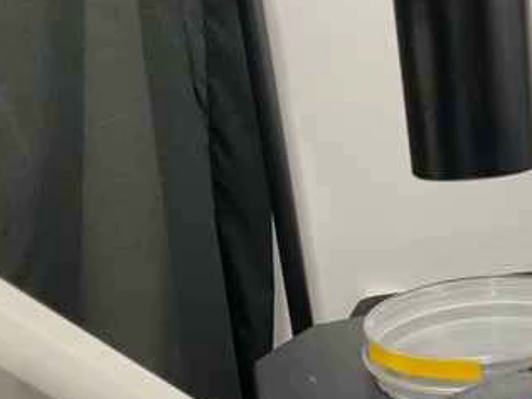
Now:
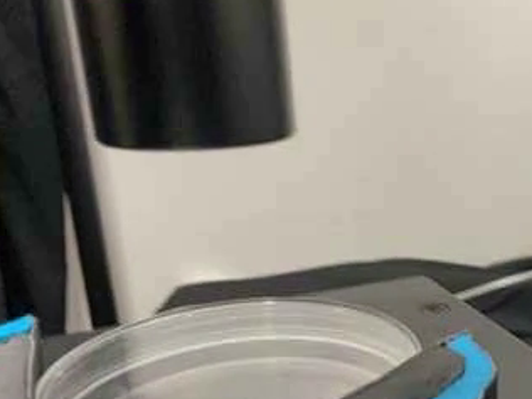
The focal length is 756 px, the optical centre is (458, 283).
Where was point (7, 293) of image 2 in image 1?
[231, 308]
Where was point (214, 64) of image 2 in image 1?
[493, 120]
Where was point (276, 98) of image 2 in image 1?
[528, 139]
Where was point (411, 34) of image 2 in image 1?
out of view
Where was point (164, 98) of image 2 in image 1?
[461, 145]
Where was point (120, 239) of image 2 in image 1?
[315, 260]
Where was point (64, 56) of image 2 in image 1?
[273, 106]
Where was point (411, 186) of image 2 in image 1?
out of view
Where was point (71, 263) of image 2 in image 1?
[278, 281]
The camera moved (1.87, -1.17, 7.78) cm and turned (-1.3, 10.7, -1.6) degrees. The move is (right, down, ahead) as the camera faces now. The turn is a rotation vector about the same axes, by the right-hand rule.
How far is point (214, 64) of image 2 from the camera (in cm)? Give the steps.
Same point in image 1: (493, 120)
Lens distortion: small
Without the rotation = (493, 120) rotated by (1.3, -10.7, 1.6) degrees = (356, 100)
Shift in x = 356 - 214 = 142 px
Pixels from centre = 356 - 458 = -102 px
Depth = (focal length * move right - pixels from centre * move ahead) / shift = (756 * 1.87 - (-102) * 7.78) / 142 = (1413.72 - (-793.56)) / 142 = 2207.28 / 142 = 15.5 cm
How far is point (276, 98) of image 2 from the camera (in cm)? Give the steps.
Same point in image 1: (528, 139)
Lens distortion: small
Without the rotation = (528, 139) rotated by (1.3, -10.7, 1.6) degrees = (391, 121)
Shift in x = 391 - 276 = 115 px
Pixels from centre = 391 - 458 = -67 px
Depth = (focal length * move right - pixels from centre * move ahead) / shift = (756 * 1.87 - (-67) * 7.78) / 115 = (1413.72 - (-521.26)) / 115 = 1934.98 / 115 = 16.8 cm
